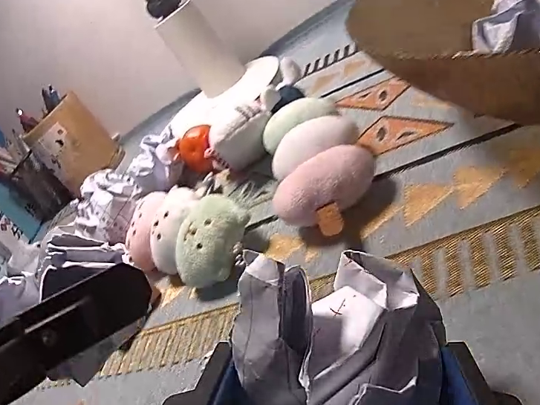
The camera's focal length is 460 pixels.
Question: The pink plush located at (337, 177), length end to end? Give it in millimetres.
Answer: ~56 mm

